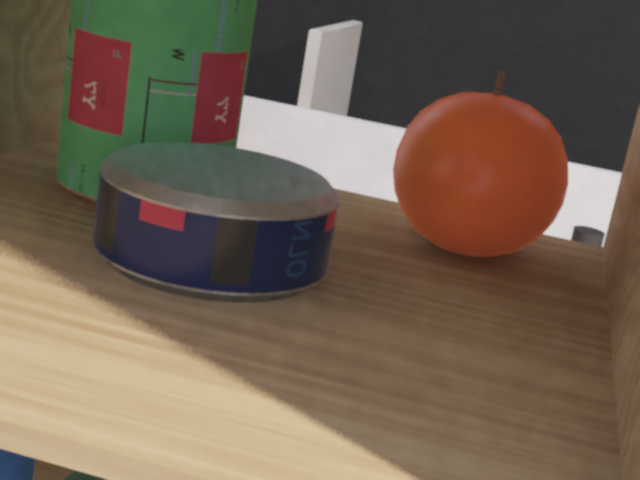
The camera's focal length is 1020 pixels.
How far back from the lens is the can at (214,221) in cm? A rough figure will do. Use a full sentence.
Along the camera's viewing axis, the can at (214,221) is 32cm out.
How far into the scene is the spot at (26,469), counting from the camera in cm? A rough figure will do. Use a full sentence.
The depth of the spot at (26,469) is 35cm.
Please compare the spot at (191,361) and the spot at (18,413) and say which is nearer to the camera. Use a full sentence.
Comparing how far the spot at (191,361) and the spot at (18,413) are from the camera, the nearer is the spot at (18,413).
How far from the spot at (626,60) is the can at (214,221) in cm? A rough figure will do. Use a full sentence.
The distance separating the can at (214,221) and the spot at (626,60) is roughly 285cm.
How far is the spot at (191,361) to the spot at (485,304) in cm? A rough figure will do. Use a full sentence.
Between the spot at (191,361) and the spot at (485,304), the distance is 13cm.
